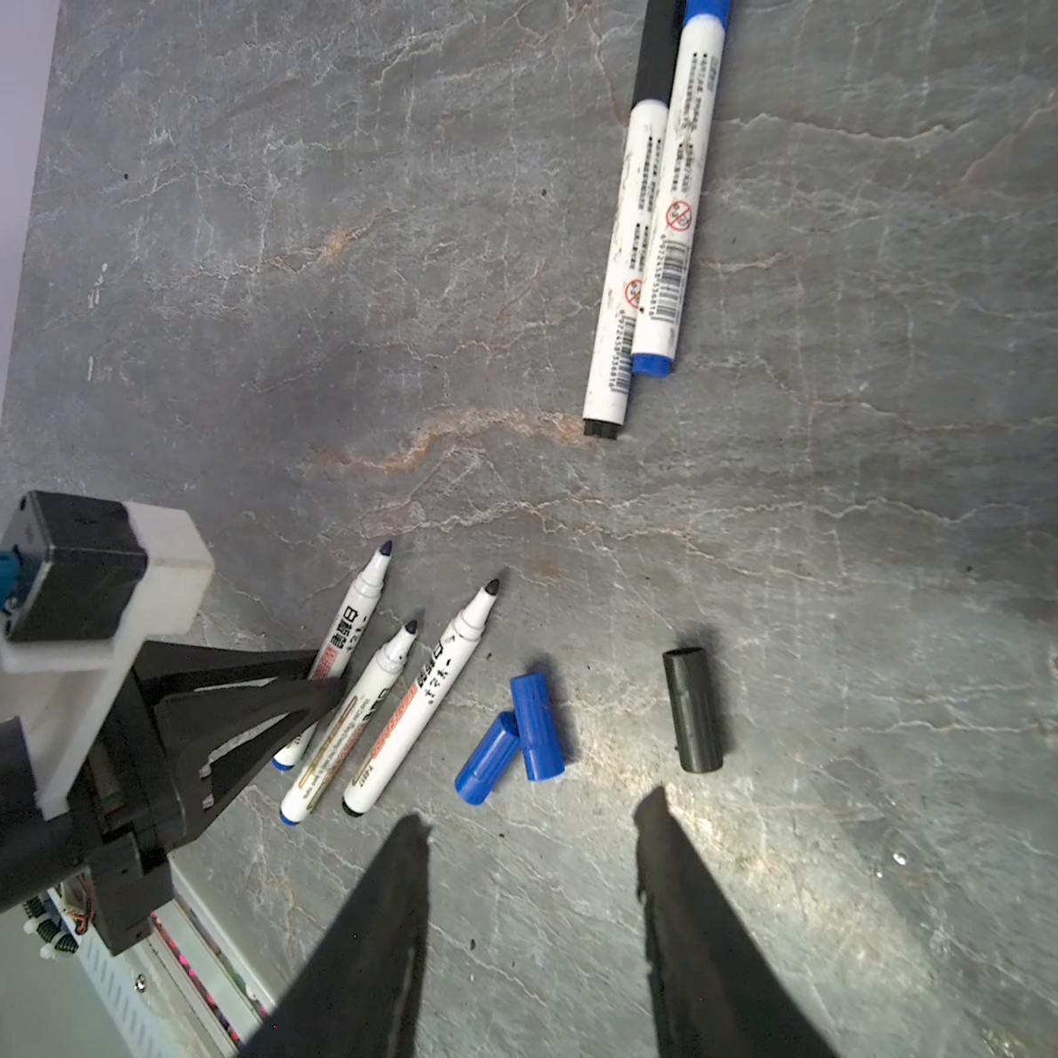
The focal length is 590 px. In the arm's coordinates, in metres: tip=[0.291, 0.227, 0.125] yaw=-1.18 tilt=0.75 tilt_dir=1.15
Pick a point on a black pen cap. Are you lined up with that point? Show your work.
Black pen cap: pixel (692, 711)
Going straight down, the gripper lands at: (710, 699)
Gap right in the image ≈ -0.005 m
Gap up in the image ≈ -0.003 m
Image right, in the arm's axes = (cos(yaw), sin(yaw)) = (cos(-1.18), sin(-1.18)) = (0.381, -0.925)
Image up, in the arm's axes = (-sin(yaw), cos(yaw)) = (0.925, 0.381)
Move = gap right · image right + gap up · image up = -0.005 · (0.381, -0.925) + (-0.003) · (0.925, 0.381) = (-0.005, 0.003) m
New position = tip + move = (0.291, 0.227) + (-0.005, 0.003) = (0.286, 0.230) m
Length of the move = √((-0.005)² + 0.003²) = 0.006 m
Lined up (within 0.02 m)? 0.006 < 0.02, so yes
